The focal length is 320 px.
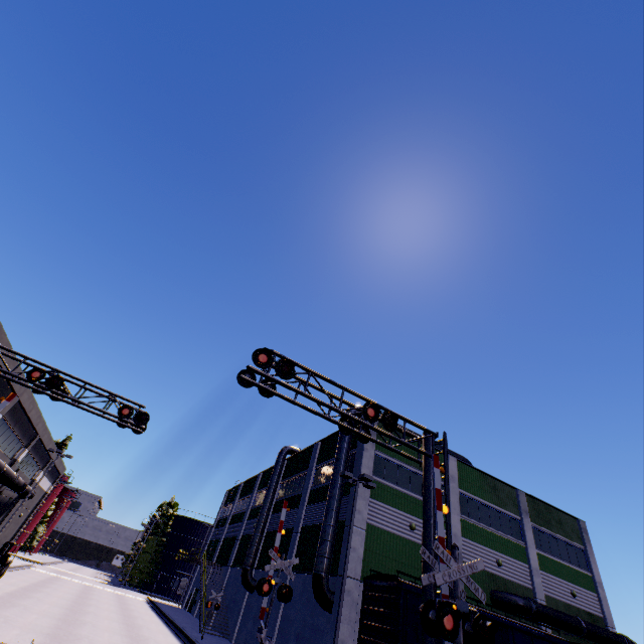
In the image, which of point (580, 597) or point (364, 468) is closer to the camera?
point (364, 468)

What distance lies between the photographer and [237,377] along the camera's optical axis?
436 inches

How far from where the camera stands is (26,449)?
1216 inches

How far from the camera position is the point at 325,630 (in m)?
17.7

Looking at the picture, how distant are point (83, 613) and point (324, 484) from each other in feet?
59.0

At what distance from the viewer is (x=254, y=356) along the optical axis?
9.95 m

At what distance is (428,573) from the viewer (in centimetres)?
923

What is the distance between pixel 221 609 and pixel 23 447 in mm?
24753

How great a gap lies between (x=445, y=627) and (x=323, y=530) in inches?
539

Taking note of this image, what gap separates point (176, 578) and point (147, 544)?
26.4ft

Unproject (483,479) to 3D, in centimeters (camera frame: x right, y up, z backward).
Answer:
(1366, -1332, -2723)

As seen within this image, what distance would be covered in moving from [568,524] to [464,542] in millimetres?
13986

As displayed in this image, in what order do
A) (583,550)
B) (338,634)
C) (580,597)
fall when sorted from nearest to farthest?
(338,634) → (580,597) → (583,550)

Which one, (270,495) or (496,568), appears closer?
(496,568)

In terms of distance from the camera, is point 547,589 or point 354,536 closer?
point 354,536

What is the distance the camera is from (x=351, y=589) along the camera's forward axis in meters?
17.8

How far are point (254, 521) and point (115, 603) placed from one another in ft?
46.9

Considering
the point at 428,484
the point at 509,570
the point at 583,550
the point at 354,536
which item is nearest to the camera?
the point at 428,484

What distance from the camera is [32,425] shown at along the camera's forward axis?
97.1 ft

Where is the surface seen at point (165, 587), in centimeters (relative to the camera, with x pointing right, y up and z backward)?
(-2805, -4753, -5772)

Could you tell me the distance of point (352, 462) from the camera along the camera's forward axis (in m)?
23.9

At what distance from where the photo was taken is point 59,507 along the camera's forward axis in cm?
7219

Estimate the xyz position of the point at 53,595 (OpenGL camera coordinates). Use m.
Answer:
(-21.00, -21.40, -25.22)
